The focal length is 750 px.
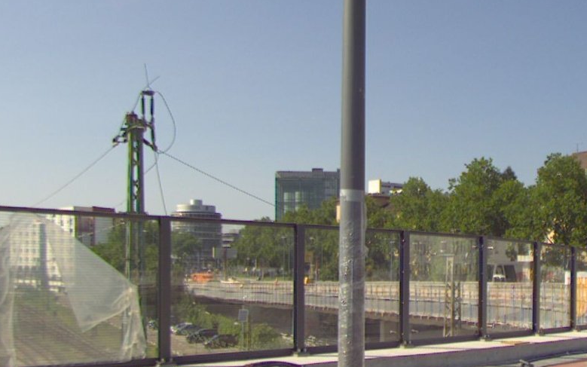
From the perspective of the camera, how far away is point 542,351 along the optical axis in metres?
12.8

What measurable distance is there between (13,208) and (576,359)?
902 centimetres

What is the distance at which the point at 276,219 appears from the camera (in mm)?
10542

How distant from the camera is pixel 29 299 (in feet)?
28.8

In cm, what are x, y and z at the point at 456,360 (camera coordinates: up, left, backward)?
(-263, -252, -1123)

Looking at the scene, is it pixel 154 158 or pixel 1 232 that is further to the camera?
pixel 154 158

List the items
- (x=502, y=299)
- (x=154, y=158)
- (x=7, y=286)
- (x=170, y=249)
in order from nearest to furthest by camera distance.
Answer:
1. (x=7, y=286)
2. (x=170, y=249)
3. (x=154, y=158)
4. (x=502, y=299)

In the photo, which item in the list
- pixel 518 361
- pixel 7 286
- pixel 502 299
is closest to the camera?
pixel 7 286

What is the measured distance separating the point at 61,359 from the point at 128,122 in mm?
13363

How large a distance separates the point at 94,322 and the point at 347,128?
4823 mm

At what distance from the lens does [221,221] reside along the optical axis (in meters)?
10.1

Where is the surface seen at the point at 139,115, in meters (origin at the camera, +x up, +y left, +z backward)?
(1.69, 3.99, -21.24)

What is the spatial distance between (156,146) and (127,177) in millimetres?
1372

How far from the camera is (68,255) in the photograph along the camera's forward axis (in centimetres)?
910

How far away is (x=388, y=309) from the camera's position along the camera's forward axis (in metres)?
56.4

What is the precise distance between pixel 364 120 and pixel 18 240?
484 cm

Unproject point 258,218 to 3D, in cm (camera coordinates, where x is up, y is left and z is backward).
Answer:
(-48, 46, -1047)

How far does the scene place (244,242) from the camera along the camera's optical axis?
10231 mm

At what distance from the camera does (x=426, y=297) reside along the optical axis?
50190 millimetres

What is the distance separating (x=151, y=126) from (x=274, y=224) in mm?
10895

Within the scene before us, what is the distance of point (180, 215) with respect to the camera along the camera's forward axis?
32.1 feet

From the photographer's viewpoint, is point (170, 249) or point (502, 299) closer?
point (170, 249)

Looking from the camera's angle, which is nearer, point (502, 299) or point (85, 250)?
point (85, 250)
